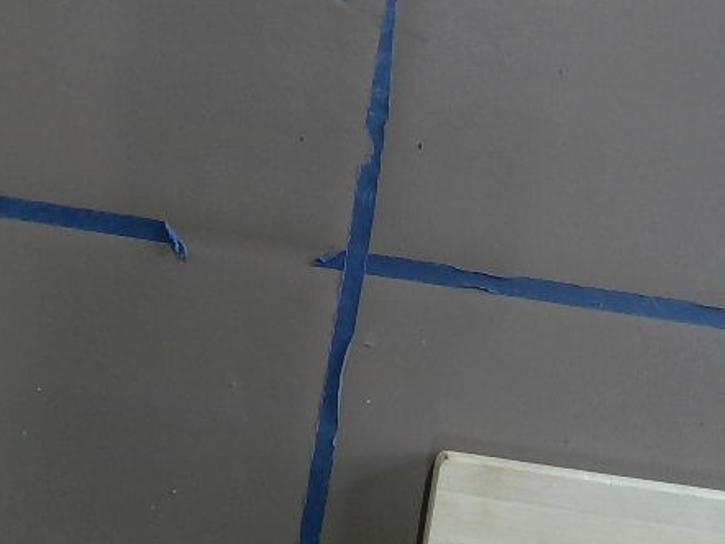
So how far away from us is point (105, 307) in this picture? No need to be exact.
Answer:
354 millimeters
What's the depth to point (351, 35)? No need to be exact.
Answer:
357 millimeters
Quick one: depth of point (27, 176)? No need to be exact.
Answer:
355 millimeters
